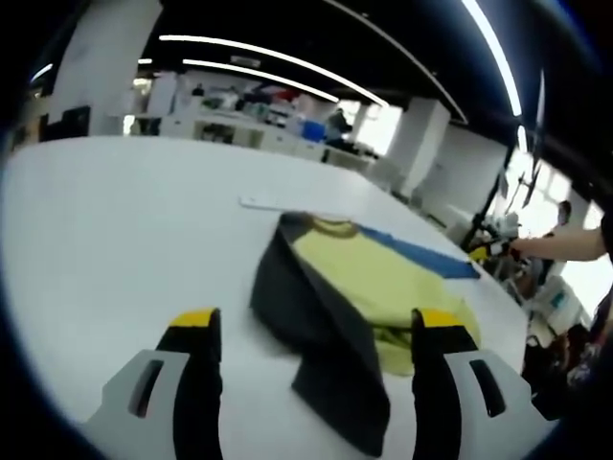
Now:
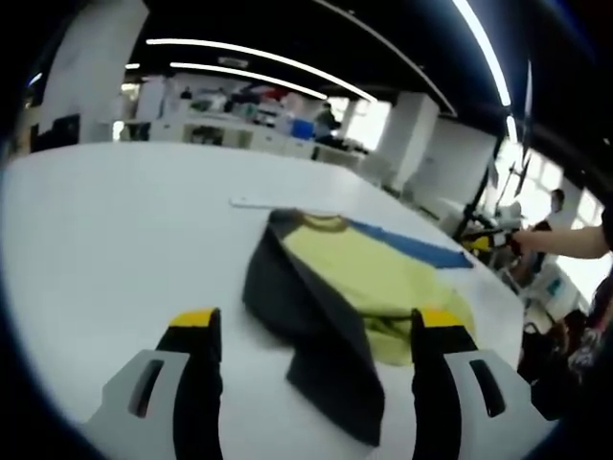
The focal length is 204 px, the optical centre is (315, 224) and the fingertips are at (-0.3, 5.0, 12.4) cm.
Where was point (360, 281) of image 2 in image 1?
[370, 289]
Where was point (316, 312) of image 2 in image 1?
[325, 321]
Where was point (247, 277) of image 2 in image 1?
[255, 281]
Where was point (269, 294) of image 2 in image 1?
[278, 300]
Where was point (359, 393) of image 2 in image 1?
[365, 404]
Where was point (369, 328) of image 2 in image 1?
[378, 338]
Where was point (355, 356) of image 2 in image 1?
[363, 367]
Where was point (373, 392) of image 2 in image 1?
[379, 402]
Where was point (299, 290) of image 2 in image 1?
[309, 297]
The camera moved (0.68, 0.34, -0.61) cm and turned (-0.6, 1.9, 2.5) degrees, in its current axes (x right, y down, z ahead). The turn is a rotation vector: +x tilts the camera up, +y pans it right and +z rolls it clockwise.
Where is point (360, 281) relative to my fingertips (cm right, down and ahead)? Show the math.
Same point in image 1: (370, 289)
Lens distortion: small
With the camera's turn undone = (370, 289) rotated by (0.6, -1.9, -2.5) degrees = (365, 284)
Disparity in x = 365 - 360 = 5 px, too small to triangulate
Estimated depth ~ 28.3 cm
Right of the camera ~ 6.6 cm
Down from the camera ~ 8.2 cm
From the fingertips = (right, down, depth) - fingertips = (6.6, 8.2, 28.3) - (-0.3, 5.0, 12.4) = (6.9, 3.2, 15.9) cm
Would the fingertips close on that exact spot? no
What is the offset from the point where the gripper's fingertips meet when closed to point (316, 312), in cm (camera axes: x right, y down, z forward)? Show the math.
Same point in image 1: (325, 321)
Lens distortion: small
With the camera's turn undone = (325, 321) rotated by (0.6, -1.9, -2.5) degrees = (322, 318)
Disparity in x = 322 - 316 = 6 px, too small to triangulate
Estimated depth ~ 18.7 cm
Right of the camera ~ 0.2 cm
Down from the camera ~ 8.6 cm
From the fingertips = (right, down, depth) - fingertips = (0.2, 8.6, 18.7) - (-0.3, 5.0, 12.4) = (0.5, 3.6, 6.3) cm
Would the fingertips close on that exact spot? no
